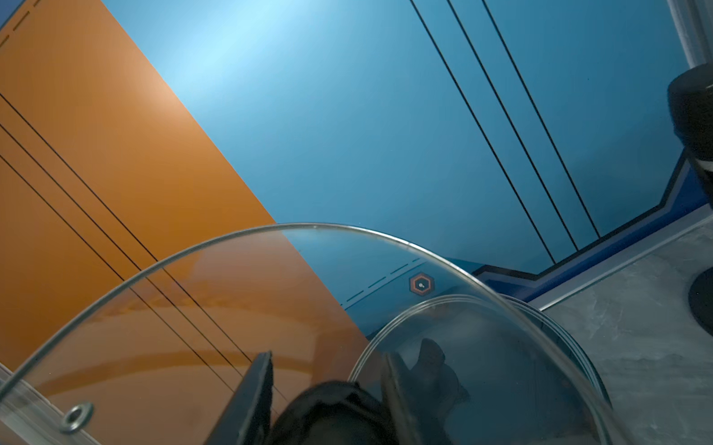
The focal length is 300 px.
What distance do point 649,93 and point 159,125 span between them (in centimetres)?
68.2

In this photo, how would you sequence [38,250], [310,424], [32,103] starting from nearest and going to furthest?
[310,424], [32,103], [38,250]

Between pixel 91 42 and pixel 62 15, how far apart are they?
0.04 metres

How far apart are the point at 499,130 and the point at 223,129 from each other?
39.6 cm

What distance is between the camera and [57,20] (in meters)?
0.35

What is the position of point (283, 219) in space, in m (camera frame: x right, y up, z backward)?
(-0.116, 0.006, -0.470)

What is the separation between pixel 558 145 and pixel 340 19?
348 millimetres

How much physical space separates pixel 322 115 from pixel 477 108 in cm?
21.6

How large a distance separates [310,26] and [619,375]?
53.7 cm

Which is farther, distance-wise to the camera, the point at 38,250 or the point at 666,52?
the point at 38,250

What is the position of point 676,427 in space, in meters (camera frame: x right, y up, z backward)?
(0.302, -0.180, -0.337)

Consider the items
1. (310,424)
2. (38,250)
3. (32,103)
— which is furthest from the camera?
(38,250)

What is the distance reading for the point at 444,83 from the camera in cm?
41.6

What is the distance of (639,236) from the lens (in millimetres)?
510

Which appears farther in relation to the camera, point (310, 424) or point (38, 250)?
point (38, 250)

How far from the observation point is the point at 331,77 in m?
0.40

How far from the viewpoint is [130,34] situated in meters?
0.36

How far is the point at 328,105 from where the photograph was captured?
16.33 inches

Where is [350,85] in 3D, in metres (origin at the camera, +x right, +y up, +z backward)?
(-0.010, 0.178, -0.407)

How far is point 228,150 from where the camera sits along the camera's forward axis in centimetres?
42.5

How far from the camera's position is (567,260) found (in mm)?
522

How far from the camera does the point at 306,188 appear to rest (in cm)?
45.4

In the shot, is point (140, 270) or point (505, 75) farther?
point (140, 270)
